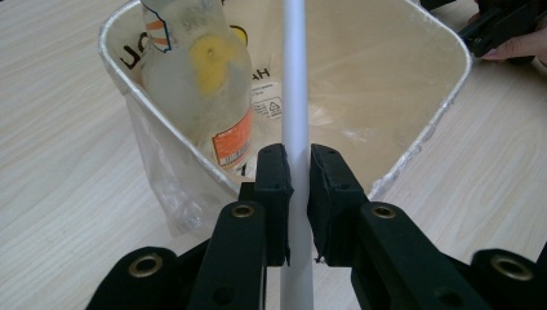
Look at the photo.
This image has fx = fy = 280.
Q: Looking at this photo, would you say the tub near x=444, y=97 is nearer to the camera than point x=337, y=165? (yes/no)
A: no
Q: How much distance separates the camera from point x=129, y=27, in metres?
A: 0.153 metres
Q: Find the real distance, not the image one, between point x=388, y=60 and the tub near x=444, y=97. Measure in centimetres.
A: 6.6 centimetres
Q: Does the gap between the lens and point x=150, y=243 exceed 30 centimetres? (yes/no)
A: no
